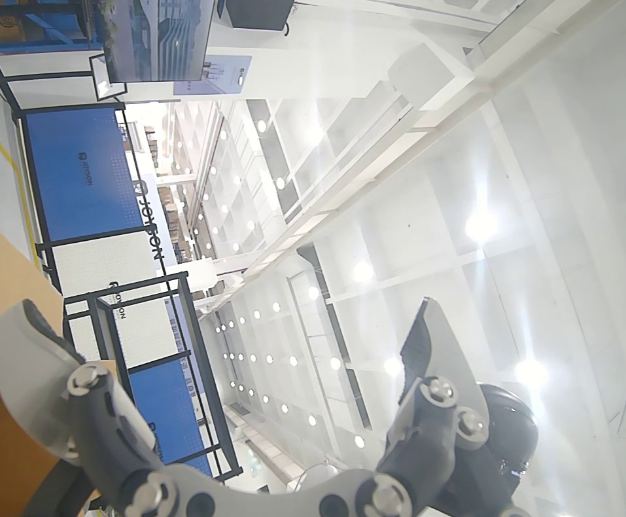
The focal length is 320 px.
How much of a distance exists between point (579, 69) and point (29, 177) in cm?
497.7

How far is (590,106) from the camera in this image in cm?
263.1

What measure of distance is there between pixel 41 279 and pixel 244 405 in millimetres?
6440

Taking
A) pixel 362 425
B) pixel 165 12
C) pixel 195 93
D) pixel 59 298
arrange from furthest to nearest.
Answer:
pixel 362 425 > pixel 195 93 > pixel 165 12 > pixel 59 298

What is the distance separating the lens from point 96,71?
2526 mm

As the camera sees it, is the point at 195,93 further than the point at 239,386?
No

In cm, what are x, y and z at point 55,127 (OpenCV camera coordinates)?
(-268.9, -140.7, 299.4)

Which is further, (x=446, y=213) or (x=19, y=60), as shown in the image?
(x=446, y=213)

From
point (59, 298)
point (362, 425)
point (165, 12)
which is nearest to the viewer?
point (59, 298)

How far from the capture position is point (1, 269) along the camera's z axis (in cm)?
29.2

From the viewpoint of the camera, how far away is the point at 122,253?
305.2 cm

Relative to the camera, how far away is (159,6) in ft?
6.83

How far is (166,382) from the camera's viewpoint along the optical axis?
9.316ft

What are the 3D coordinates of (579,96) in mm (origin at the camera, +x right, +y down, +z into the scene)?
(2091, -1272, 2687)

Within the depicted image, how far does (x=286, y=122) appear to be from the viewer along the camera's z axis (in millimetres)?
4950

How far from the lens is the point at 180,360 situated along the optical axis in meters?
2.96

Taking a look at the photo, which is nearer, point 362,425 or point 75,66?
point 75,66

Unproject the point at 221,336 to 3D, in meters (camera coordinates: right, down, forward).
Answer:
(-1.857, 1.575, 6.133)

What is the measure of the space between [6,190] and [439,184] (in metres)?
4.32

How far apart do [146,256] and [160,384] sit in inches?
52.97

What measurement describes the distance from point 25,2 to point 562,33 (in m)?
4.09

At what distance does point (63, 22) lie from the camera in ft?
7.16

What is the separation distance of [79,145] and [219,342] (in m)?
4.24
